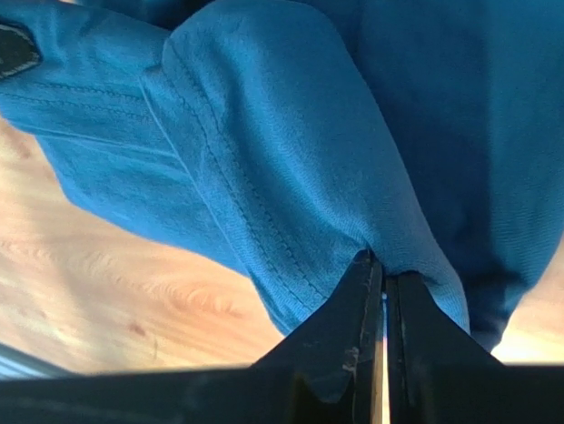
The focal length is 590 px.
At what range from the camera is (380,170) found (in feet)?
0.482

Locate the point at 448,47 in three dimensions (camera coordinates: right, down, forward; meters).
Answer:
(0.055, -0.054, 0.186)

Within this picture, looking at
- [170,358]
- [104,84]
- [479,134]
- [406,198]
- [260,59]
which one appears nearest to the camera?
[406,198]

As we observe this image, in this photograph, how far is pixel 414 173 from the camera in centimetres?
20.9

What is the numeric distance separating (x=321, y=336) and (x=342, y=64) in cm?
10.3

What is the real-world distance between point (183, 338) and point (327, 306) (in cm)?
36.2

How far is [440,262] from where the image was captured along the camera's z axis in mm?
135

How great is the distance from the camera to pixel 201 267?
14.80 inches

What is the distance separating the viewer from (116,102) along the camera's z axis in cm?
22.5

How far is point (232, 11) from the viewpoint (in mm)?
179

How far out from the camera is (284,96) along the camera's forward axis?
16.0 cm

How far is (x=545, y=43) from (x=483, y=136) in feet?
0.124

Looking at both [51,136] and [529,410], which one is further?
[51,136]

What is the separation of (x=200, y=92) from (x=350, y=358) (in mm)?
120

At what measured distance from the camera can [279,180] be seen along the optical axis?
0.523ft

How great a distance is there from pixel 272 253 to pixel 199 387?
122mm

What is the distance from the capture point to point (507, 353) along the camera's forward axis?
271 millimetres

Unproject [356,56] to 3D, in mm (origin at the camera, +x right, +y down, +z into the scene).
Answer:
(27, -55, 205)

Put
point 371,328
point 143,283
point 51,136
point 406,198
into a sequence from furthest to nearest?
1. point 143,283
2. point 51,136
3. point 406,198
4. point 371,328

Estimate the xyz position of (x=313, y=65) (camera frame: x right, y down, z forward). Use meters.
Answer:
(0.010, -0.042, 0.167)

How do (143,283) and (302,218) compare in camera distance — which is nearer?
(302,218)

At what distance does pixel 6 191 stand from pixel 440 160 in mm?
355

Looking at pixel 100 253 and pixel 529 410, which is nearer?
pixel 529 410
